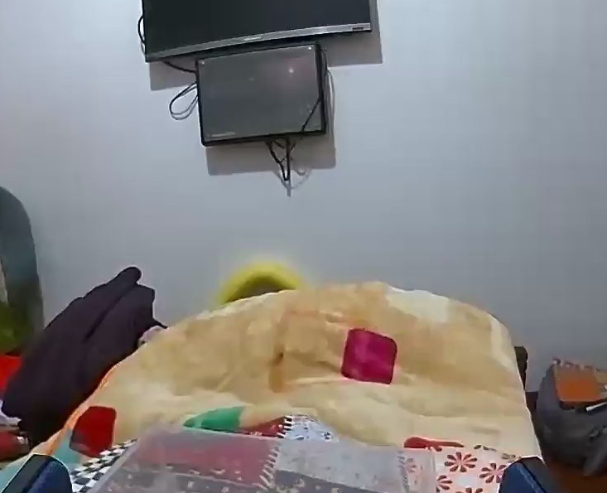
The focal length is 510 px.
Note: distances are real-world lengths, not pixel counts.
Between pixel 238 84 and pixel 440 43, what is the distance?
636 mm

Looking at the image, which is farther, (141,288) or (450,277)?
(450,277)

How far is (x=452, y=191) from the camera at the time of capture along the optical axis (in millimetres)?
1552

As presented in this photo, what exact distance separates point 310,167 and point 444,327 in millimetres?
881

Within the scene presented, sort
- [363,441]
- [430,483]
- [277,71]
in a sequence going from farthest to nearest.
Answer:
[277,71], [363,441], [430,483]

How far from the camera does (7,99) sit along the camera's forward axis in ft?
5.632

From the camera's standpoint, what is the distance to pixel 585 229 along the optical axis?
149.8 cm

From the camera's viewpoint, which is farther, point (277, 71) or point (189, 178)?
point (189, 178)

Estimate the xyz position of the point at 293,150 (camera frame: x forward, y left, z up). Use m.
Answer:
(1.606, 0.030, 0.305)

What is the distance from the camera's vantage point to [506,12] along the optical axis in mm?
1423

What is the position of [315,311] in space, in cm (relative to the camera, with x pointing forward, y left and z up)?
(86.9, -2.0, -11.0)

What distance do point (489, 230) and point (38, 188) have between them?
1.609 m

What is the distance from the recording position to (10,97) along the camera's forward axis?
171.3cm

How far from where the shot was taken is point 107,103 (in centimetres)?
166.6

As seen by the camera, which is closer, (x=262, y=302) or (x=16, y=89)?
(x=262, y=302)

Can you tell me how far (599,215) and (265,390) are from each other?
129.5 centimetres

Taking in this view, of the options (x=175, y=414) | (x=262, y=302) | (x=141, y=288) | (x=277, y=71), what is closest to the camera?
(x=175, y=414)

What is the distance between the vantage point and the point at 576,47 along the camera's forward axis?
140.3 centimetres

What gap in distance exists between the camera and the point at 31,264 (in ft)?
5.742

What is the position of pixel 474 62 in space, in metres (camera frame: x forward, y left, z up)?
(1.469, -0.528, 0.585)

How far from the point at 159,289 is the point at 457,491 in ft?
4.668

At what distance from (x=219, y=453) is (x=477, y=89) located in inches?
54.91

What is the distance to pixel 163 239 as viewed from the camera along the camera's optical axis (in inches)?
67.76
